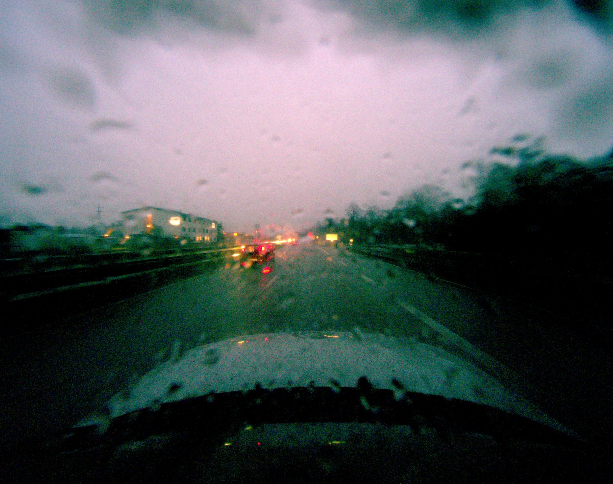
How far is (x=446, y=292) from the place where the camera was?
7.28 metres

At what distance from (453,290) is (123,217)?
81.5m

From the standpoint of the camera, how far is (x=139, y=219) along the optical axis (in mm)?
67836

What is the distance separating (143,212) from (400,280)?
76680mm

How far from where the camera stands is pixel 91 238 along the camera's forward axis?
34746mm

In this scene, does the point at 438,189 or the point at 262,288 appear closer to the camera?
the point at 262,288

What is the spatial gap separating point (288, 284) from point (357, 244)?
6446 centimetres

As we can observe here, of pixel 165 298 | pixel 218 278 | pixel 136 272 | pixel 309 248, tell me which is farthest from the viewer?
pixel 309 248

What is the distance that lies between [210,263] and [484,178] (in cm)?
3309

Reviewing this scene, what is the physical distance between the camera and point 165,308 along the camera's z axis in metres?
5.88

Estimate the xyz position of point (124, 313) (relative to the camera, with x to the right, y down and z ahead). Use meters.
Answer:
(-4.04, 1.57, 5.49)

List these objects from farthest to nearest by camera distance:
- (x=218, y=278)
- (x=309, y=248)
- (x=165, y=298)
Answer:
(x=309, y=248)
(x=218, y=278)
(x=165, y=298)

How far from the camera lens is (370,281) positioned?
9.01m

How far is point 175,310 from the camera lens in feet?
18.6

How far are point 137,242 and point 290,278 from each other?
151ft

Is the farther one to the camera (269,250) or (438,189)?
(438,189)

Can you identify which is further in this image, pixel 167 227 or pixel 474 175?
pixel 167 227

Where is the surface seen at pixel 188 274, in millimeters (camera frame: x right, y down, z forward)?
(-5501, 1504, 11489)

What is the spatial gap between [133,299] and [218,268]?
5.28 meters

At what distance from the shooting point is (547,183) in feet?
57.9

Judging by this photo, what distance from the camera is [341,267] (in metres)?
66.4

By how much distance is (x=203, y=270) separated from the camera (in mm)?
13207

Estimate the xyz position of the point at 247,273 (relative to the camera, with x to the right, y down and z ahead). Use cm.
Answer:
(-299, 160, 1253)
